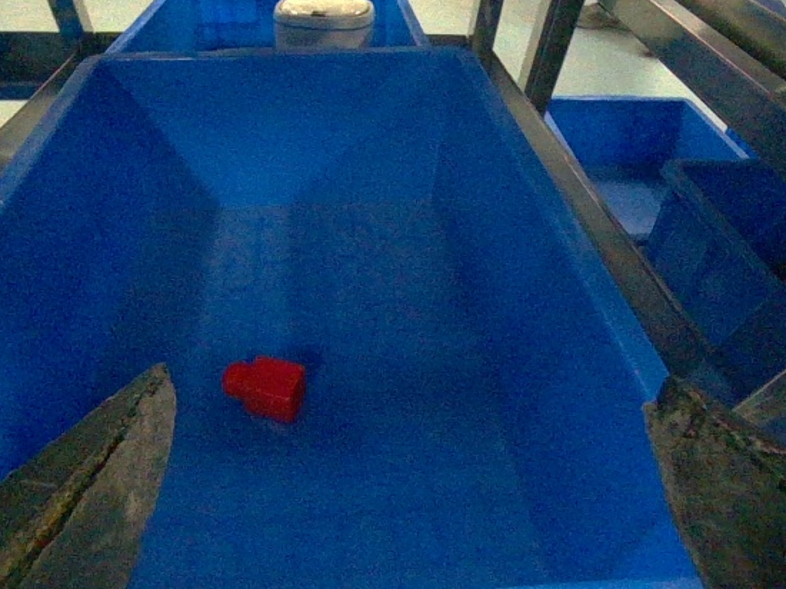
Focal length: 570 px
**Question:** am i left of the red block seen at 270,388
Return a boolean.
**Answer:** false

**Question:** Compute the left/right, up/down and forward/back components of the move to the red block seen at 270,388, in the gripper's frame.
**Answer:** left by 7.8 centimetres / down by 21.6 centimetres / forward by 22.7 centimetres

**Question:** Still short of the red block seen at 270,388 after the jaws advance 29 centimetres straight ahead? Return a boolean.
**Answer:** false

